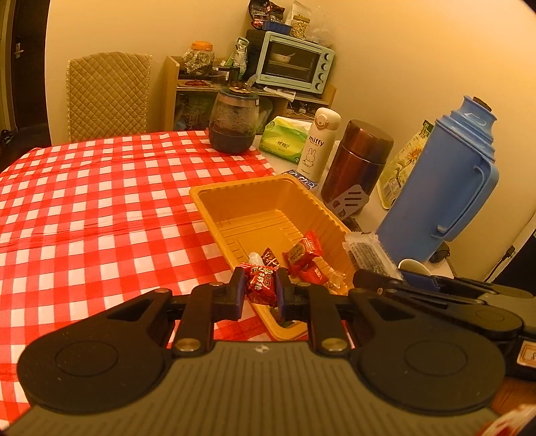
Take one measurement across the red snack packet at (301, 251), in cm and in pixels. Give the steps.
Physical span ≈ 3.4 cm
Endpoints: (295, 244), (310, 261)
Apparent span = √((310 − 295)² + (261 − 244)²) = 23 px
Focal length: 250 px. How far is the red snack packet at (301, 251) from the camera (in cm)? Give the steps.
Distance = focal length × physical span / apparent span = 250 × 3.4 / 23 = 37.0 cm
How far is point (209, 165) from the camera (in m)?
0.568
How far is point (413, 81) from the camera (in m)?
0.840
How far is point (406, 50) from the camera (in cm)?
81.1
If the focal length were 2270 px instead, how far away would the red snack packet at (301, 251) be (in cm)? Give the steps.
Distance = focal length × physical span / apparent span = 2270 × 3.4 / 23 = 335.6 cm
